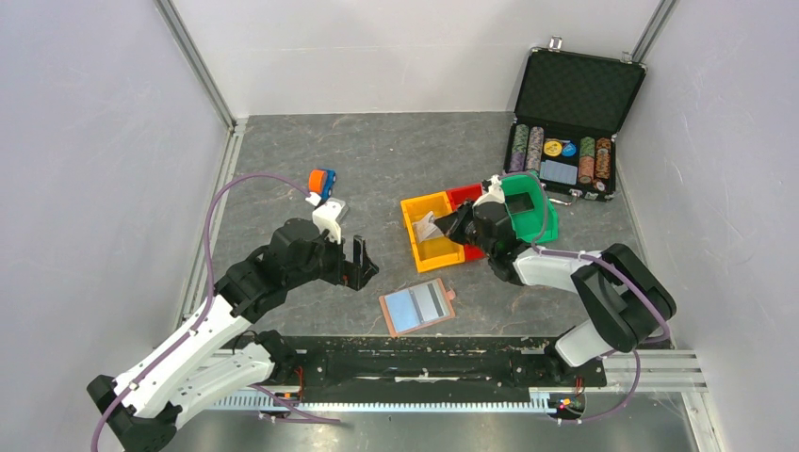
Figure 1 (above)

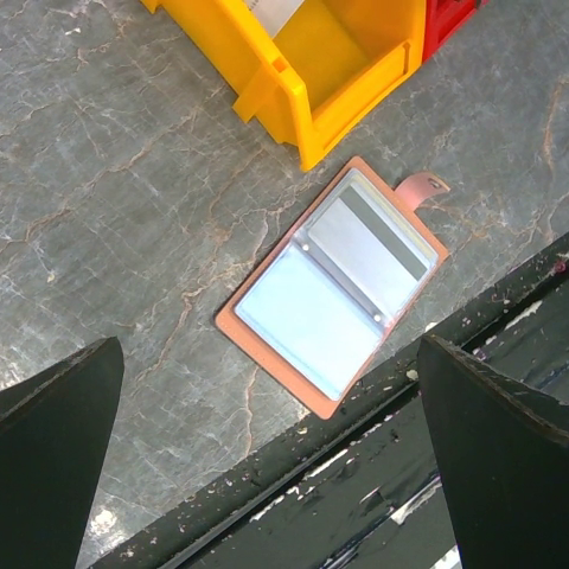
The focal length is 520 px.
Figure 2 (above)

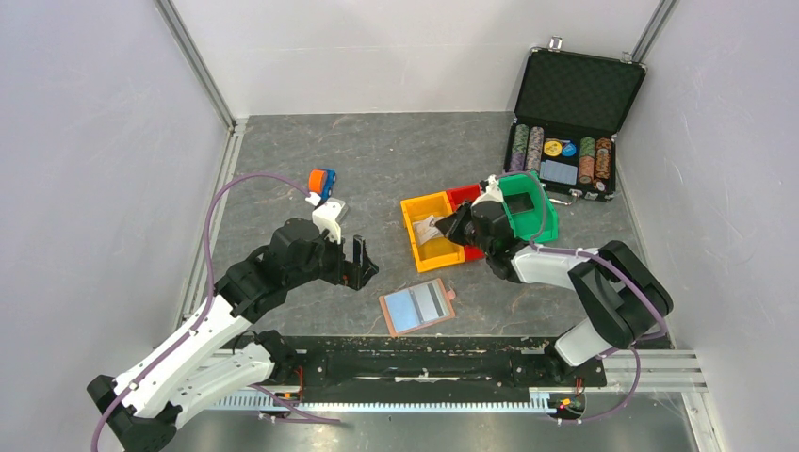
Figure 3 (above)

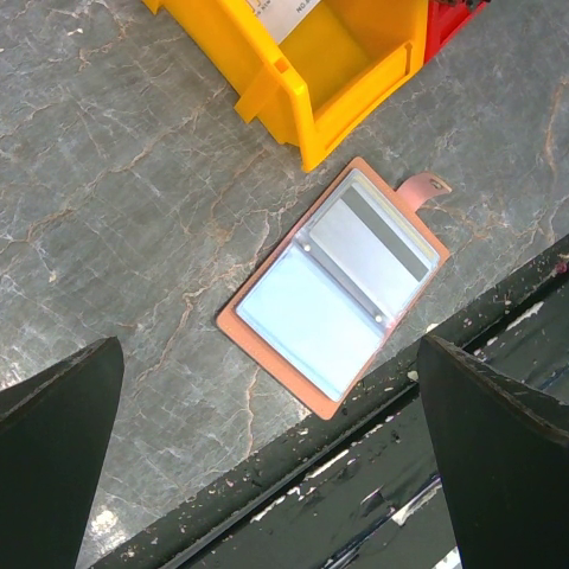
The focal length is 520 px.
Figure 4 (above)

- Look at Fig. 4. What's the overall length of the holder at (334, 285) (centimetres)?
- 17.8 cm.
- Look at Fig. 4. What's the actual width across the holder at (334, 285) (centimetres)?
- I'd estimate 10.1 cm.
